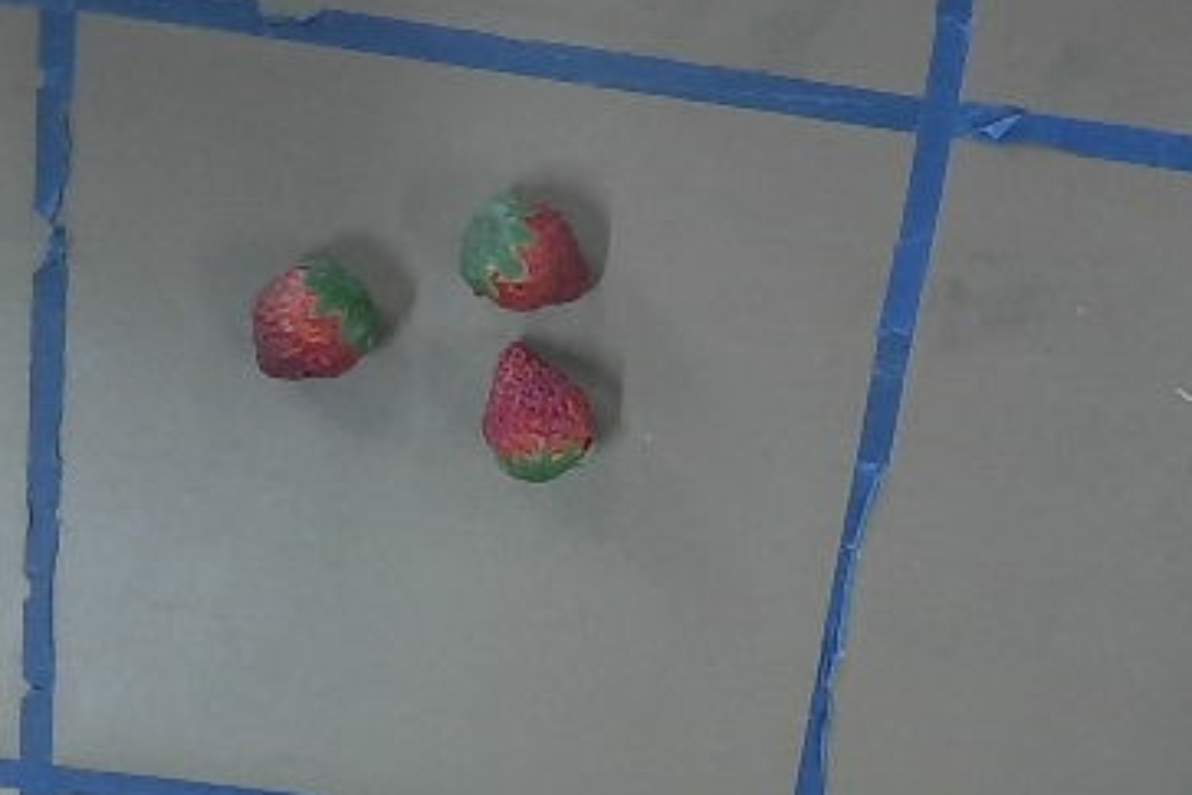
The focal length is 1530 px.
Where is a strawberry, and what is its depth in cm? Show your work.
Location: (536, 418)
Endpoints: (494, 381), (575, 462)
Size in pixels = sqrt((575 - 494)^2 + (462 - 381)^2) = 115 px
Real size ≈ 3.2 cm
Depth = focal length * real size / size in pixels = 1530 * 3.2 / 115 = 42.6 cm
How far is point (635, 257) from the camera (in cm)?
43.8
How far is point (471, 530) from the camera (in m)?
0.460
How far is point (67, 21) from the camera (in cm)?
41.5
